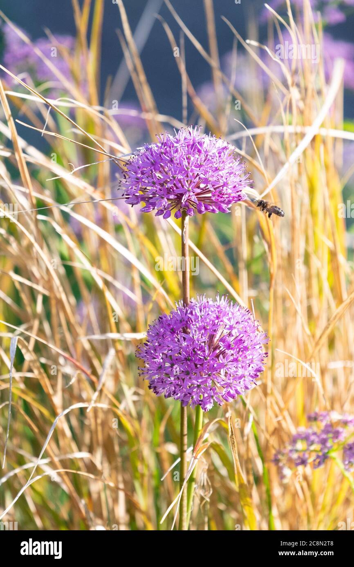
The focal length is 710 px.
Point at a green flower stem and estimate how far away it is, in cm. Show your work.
Pixel: (183, 410)
Edges: (183, 528), (185, 212)
Span in the image = sqrt((185 - 183)^2 + (528 - 212)^2) = 316 px
Real span: about 14.8 cm
Distance = focal length * real span / span in the image = 710 * 14.8 / 316 = 33.3 cm
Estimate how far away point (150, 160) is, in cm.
32.7
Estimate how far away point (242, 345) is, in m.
0.33
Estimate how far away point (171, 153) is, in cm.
32.3
